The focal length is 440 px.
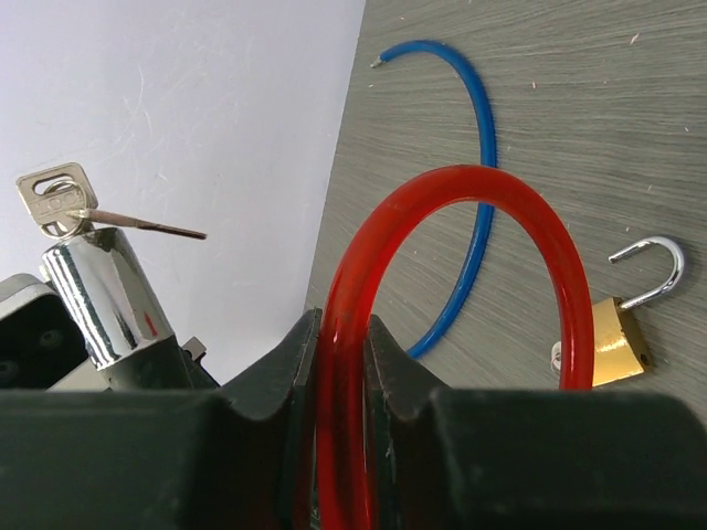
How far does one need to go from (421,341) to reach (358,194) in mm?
261

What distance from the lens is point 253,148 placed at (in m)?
0.723

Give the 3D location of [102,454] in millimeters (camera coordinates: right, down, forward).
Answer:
(-18, 13, 31)

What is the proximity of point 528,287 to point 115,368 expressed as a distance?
289mm

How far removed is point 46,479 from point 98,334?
6.42 inches

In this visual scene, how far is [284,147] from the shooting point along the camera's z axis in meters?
0.742

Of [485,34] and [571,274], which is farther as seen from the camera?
[485,34]

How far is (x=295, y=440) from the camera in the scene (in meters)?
0.068

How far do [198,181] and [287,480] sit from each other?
0.708 metres

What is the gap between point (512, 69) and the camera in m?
0.371

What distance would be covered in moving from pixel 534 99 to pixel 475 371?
234 millimetres

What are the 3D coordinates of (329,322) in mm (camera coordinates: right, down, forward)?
(-5, 15, 123)

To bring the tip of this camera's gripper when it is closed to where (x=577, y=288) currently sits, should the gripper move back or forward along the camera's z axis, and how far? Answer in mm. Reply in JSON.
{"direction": "forward", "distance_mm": 20}

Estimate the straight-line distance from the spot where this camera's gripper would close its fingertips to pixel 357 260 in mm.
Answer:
33

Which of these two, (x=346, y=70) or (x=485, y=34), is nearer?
(x=485, y=34)

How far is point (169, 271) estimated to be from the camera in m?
0.739

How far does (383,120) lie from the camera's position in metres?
0.572

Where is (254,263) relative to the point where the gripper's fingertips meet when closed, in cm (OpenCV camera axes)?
(-16.8, -3.0, 64.4)

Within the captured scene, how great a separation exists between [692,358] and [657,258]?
0.192ft

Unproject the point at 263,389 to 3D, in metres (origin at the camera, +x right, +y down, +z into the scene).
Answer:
(-0.016, 0.022, 0.081)

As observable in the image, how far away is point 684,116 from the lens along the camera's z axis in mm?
248

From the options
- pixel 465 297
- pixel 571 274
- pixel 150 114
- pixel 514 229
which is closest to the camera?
pixel 571 274

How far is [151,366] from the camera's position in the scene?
0.177m

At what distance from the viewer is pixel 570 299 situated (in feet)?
0.565

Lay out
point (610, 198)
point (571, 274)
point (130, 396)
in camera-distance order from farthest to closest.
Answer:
point (610, 198)
point (571, 274)
point (130, 396)

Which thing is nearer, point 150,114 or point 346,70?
point 150,114

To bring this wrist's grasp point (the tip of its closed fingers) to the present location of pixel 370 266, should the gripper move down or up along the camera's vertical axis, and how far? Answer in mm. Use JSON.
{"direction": "up", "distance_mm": 19}
